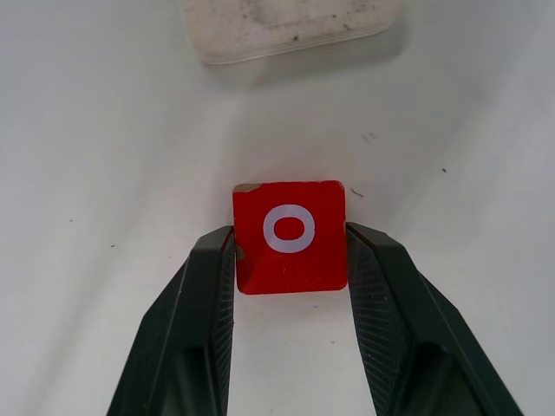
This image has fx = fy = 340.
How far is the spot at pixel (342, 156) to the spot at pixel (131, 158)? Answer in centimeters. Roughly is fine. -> 6 centimeters
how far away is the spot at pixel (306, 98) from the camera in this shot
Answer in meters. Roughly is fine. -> 0.10 meters or so.
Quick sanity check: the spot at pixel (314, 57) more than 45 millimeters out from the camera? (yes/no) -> yes
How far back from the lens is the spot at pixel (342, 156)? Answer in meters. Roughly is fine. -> Around 0.11 meters.
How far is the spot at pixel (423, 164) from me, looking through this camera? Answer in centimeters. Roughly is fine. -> Close to 11 centimeters.
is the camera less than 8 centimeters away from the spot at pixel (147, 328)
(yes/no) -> yes
